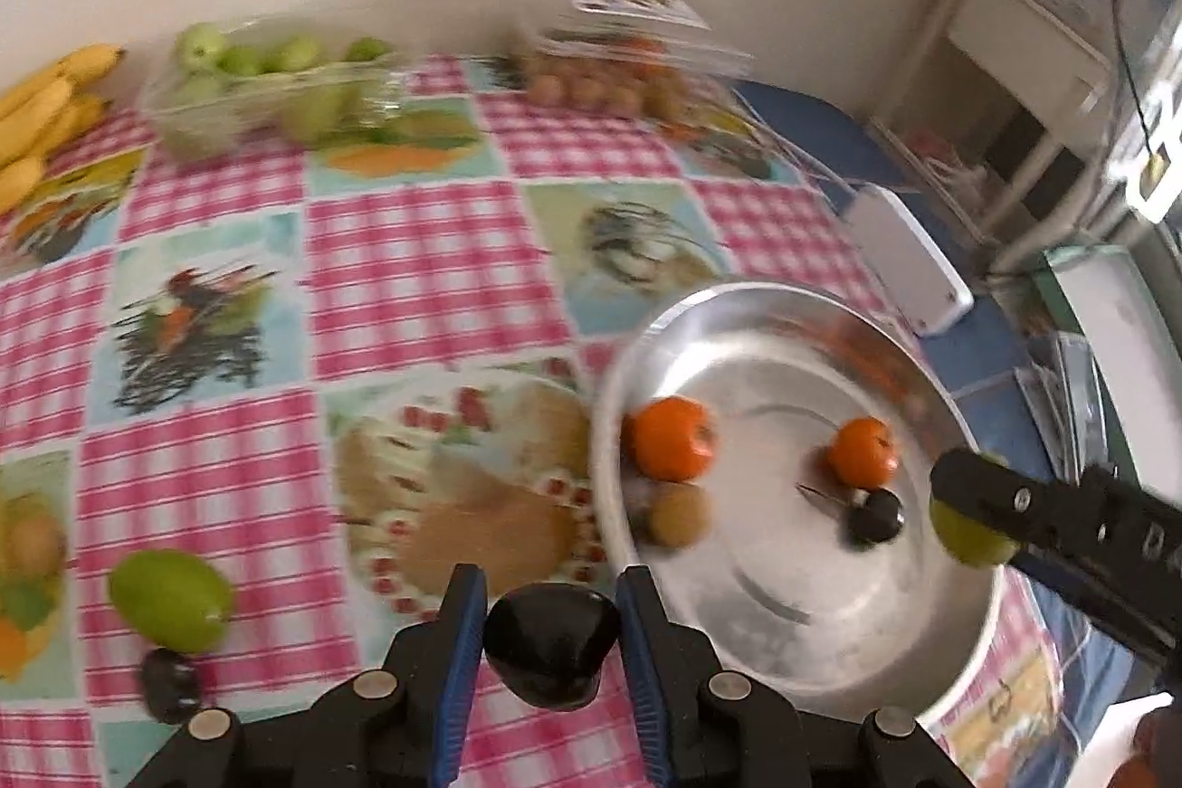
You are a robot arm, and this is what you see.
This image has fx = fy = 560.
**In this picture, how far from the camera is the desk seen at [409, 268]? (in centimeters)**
About 26.7 cm.

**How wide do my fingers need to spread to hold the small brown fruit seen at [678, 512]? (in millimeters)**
About 25 mm.

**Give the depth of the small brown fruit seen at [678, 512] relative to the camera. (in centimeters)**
About 21.1 cm.

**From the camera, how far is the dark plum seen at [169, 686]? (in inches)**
About 5.7 in.

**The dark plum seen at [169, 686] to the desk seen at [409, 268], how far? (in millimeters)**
About 219 mm.

